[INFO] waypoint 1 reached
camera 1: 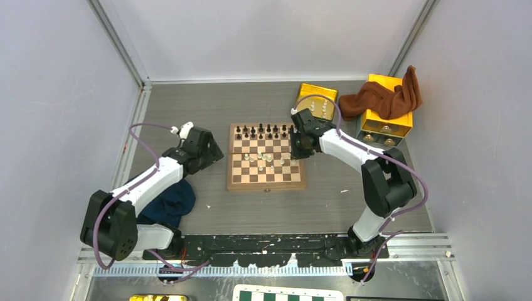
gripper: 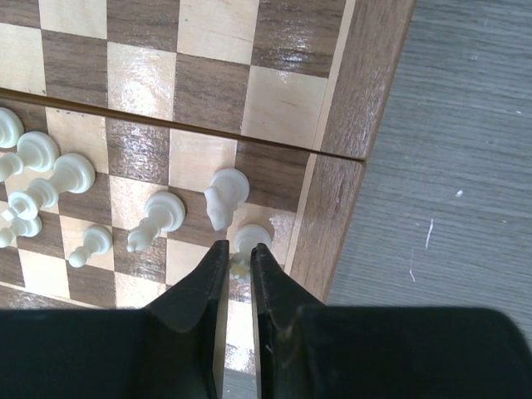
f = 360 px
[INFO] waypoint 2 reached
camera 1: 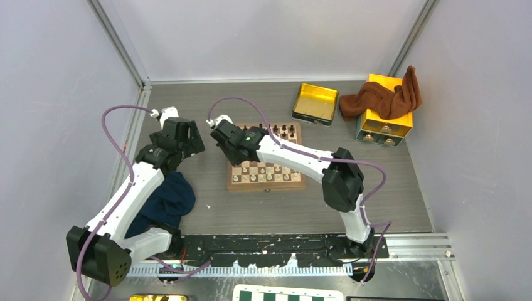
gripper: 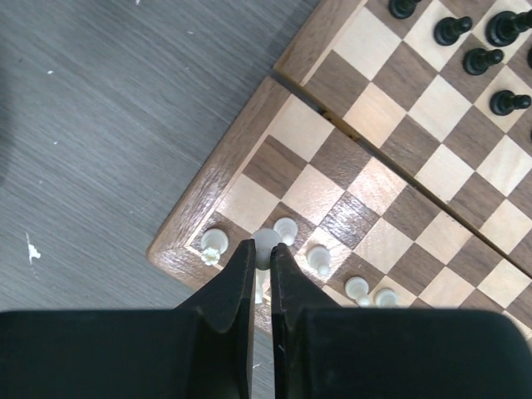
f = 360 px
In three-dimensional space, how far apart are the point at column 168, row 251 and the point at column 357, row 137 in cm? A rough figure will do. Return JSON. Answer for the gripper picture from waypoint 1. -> {"estimate_cm": 11}
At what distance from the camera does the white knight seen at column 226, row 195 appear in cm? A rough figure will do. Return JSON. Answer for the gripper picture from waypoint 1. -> {"estimate_cm": 15}
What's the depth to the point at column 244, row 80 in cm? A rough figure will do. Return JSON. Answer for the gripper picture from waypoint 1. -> {"estimate_cm": 14}
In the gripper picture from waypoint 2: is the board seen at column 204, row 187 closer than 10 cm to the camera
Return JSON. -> {"estimate": false}
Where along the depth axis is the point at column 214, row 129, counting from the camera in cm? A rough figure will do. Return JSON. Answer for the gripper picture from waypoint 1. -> {"estimate_cm": 15}
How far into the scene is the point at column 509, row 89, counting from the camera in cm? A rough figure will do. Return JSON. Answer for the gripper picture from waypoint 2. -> {"estimate_cm": 22}
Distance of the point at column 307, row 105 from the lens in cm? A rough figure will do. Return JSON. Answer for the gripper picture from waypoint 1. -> {"estimate_cm": 14}
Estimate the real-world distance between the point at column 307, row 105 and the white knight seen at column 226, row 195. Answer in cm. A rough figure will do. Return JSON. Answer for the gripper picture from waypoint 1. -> {"estimate_cm": 5}
